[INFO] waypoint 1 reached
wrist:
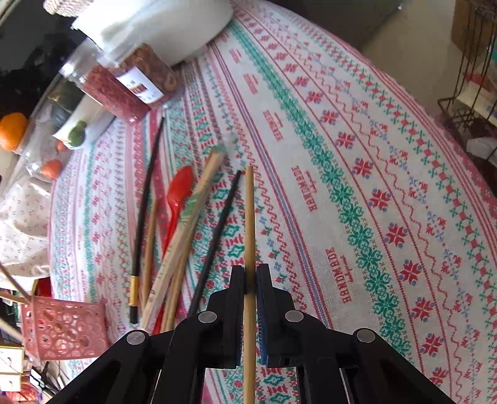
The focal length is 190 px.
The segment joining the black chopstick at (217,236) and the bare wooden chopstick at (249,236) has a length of 7 centimetres.
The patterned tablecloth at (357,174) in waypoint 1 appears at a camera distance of 16 centimetres.
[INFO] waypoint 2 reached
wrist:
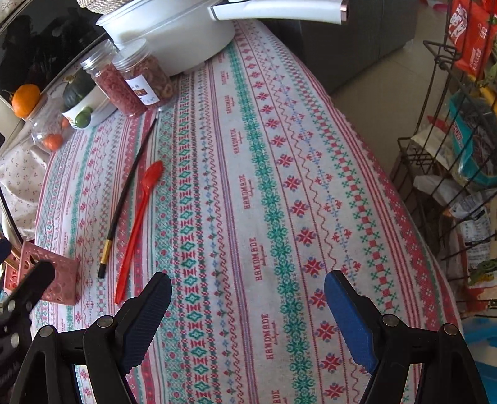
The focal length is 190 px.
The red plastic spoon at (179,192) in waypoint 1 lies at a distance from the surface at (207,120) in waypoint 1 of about 9 centimetres.
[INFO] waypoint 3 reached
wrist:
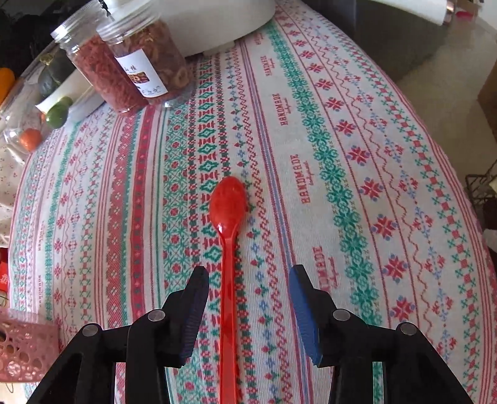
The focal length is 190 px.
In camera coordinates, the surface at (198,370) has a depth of 13 centimetres.
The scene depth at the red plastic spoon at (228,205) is 16 centimetres.
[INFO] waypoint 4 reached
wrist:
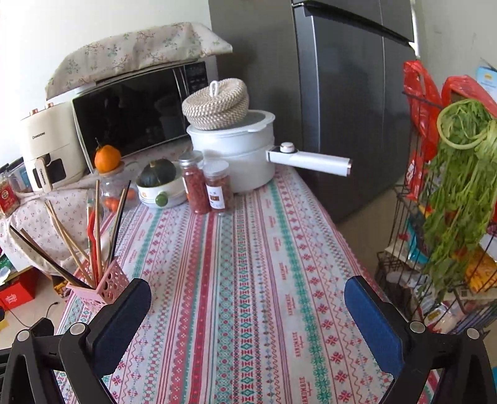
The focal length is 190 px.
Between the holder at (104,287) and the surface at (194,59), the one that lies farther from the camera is the surface at (194,59).
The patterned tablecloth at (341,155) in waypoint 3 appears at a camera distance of 16 centimetres.
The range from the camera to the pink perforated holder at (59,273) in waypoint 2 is 22 centimetres.
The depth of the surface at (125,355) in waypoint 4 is 26 centimetres.
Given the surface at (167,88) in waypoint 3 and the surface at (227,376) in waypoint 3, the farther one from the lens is the surface at (167,88) in waypoint 3.
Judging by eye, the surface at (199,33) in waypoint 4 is 56 centimetres from the camera.
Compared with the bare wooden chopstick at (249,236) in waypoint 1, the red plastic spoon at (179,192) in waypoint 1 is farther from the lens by 8 centimetres.
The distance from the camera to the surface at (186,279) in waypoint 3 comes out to 15 centimetres.
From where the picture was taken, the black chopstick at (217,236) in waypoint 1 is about 19 centimetres away.
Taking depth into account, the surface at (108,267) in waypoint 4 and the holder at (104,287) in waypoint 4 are 3 centimetres apart.
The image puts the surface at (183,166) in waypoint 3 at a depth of 19 centimetres.
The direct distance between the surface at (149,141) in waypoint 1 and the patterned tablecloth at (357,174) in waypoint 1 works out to 25 centimetres.
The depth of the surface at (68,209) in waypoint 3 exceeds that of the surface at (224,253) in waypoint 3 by 5 centimetres.
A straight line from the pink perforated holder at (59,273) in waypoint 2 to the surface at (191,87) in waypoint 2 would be 36 centimetres long.
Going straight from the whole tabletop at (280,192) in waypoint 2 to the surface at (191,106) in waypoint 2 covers 21 centimetres.
